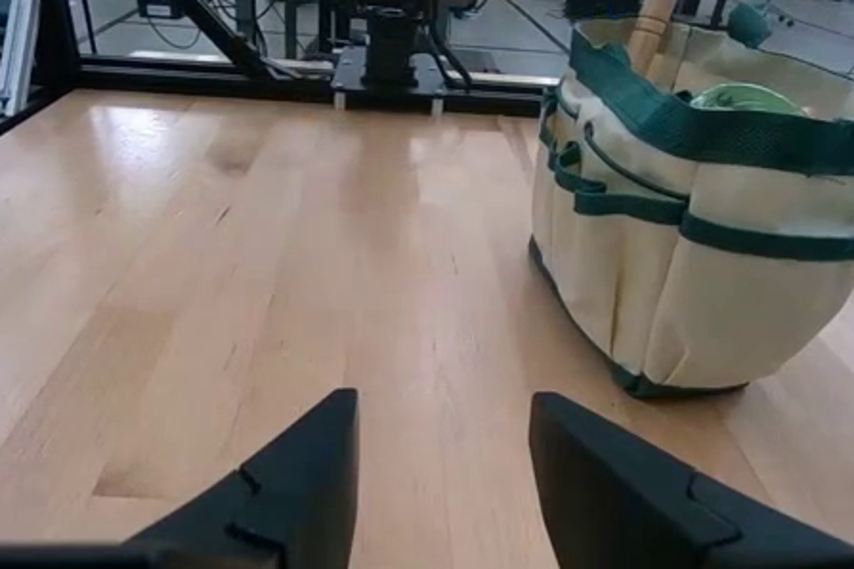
from the fingertips, is the bag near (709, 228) under 8 centimetres away
No
